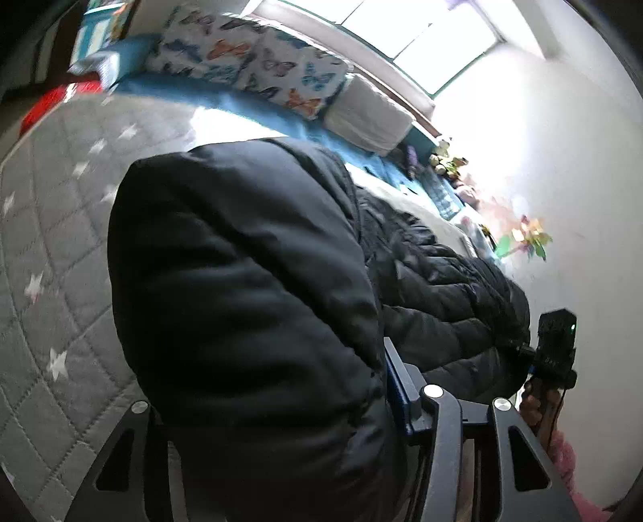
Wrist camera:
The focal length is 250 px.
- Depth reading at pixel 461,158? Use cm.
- Approximately 171.5 centimetres.
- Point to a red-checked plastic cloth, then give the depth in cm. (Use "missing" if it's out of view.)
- missing
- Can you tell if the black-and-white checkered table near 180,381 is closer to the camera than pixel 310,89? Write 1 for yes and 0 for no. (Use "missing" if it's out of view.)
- missing
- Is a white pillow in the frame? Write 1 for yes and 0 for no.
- 1
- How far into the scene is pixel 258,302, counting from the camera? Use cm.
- Approximately 6.3 centimetres.
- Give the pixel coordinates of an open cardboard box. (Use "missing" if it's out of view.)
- missing
